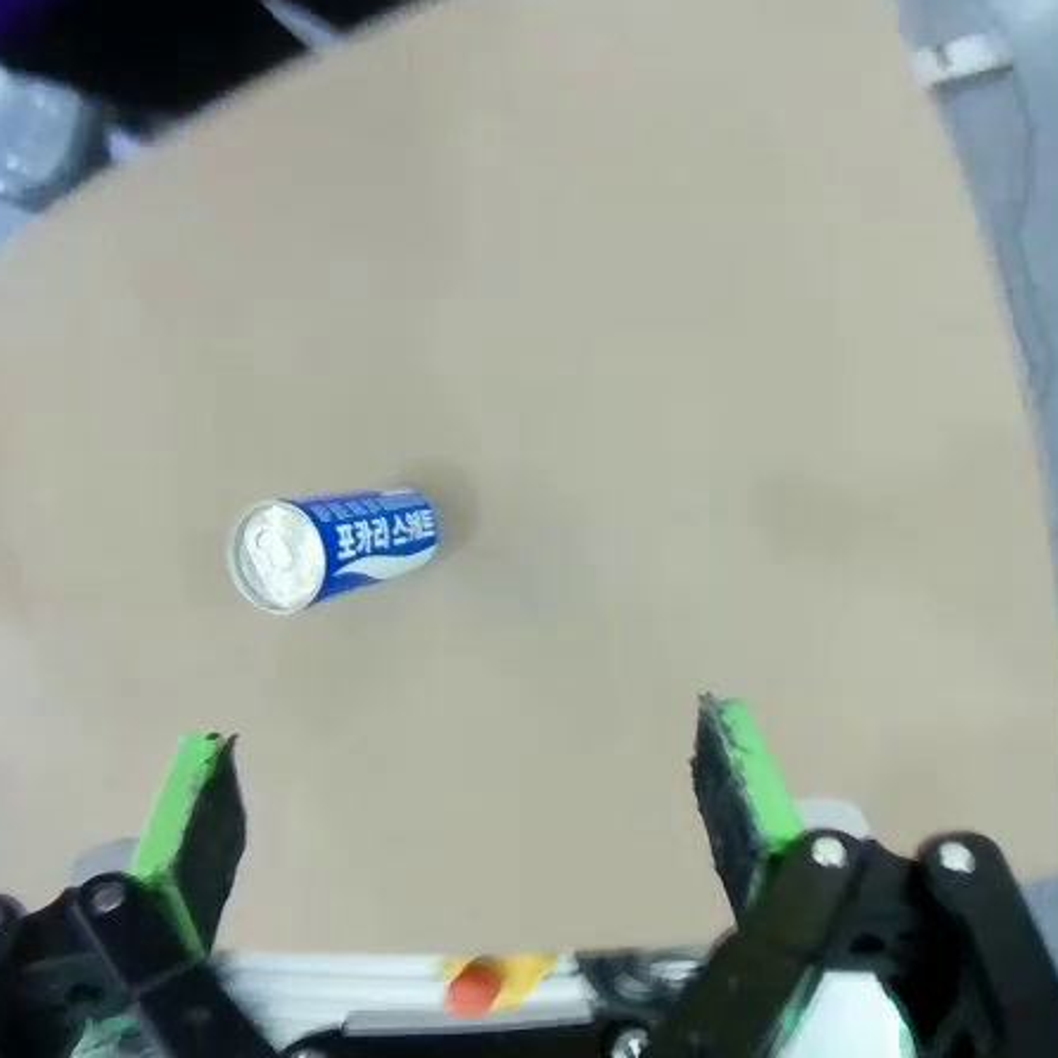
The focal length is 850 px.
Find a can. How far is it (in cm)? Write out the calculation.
Location: (304, 549)
Edge pixels: (323, 497), (342, 592)
Span in pixels = √((342 - 323)² + (592 - 497)²) = 97 px
Real span ≈ 4.5 cm
Distance = focal length · real span / span in pixels = 850 · 4.5 / 97 = 39.4 cm
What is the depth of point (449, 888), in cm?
50.7
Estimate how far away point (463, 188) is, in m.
0.478
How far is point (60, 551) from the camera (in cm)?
60.4
